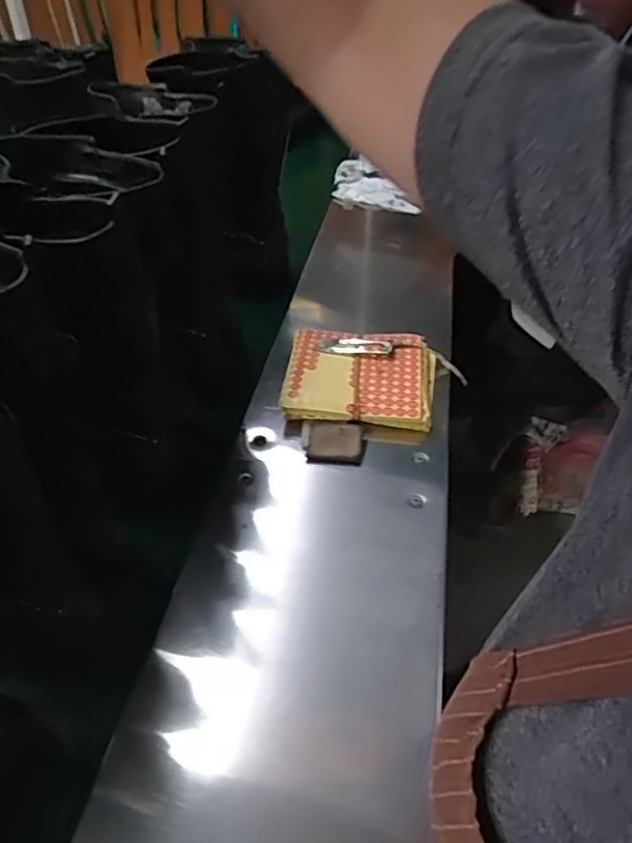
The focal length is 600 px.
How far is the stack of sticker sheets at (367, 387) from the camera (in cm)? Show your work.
Opposite edges: (285, 370), (434, 386)
Actual size ≈ 18.8 cm
Size in pixels = sqrt((434 - 285)^2 + (386 - 370)^2) = 150 px
Distance from the camera = focal length * actual size / size in pixels = 600 * 18.8 / 150 = 75.2 cm
